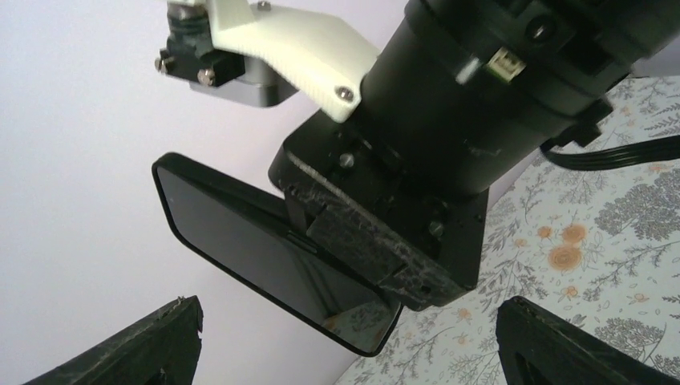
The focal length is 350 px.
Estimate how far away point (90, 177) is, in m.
0.378
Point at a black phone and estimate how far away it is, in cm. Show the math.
Pixel: (228, 218)
Endpoints: (152, 172), (395, 324)
Size in pixels = sqrt((395 - 152)**2 + (324 - 172)**2) = 287 px
True size ~ 15.0 cm
Depth = focal length * true size / size in pixels = 350 * 15.0 / 287 = 18.3 cm
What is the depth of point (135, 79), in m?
0.373
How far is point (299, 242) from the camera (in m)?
0.160
